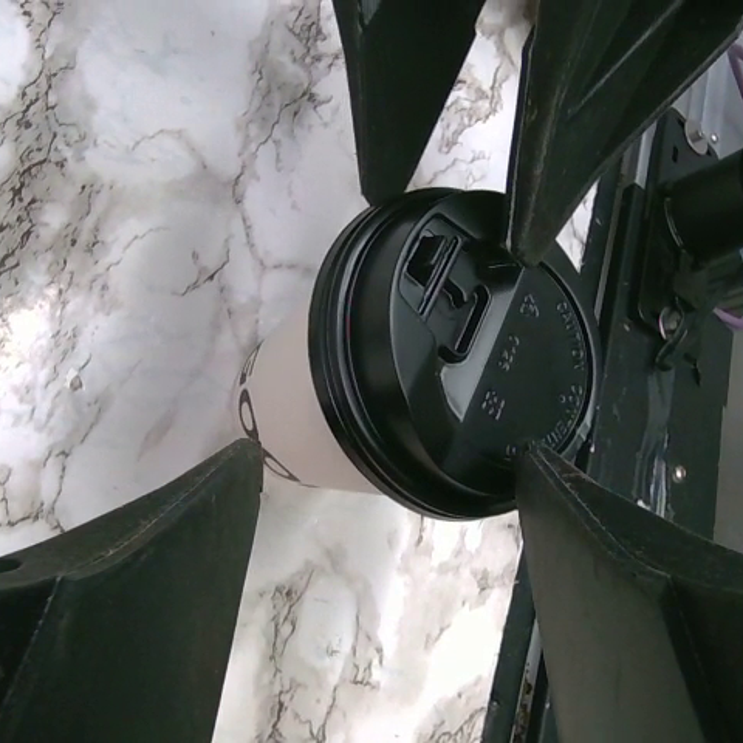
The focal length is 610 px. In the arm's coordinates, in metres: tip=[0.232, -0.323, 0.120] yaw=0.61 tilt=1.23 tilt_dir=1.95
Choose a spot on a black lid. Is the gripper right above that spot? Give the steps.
Black lid: pixel (454, 352)
Going straight down, the gripper lands at: (385, 455)
Gap right in the image ≈ 0.009 m
Gap up in the image ≈ 0.023 m
Image right, in the arm's axes = (cos(yaw), sin(yaw)) = (cos(0.61), sin(0.61)) = (0.820, 0.573)
Image up, in the arm's axes = (-sin(yaw), cos(yaw)) = (-0.573, 0.820)
Move = gap right × image right + gap up × image up = 0.009 × (0.820, 0.573) + 0.023 × (-0.573, 0.820) = (-0.006, 0.024) m
Target = tip + move = (0.232, -0.323) + (-0.006, 0.024) = (0.226, -0.299) m
Length of the move = √((-0.006)² + 0.024²) = 0.025 m
Lined up (within 0.02 m)? 0.025 ≥ 0.02, so no
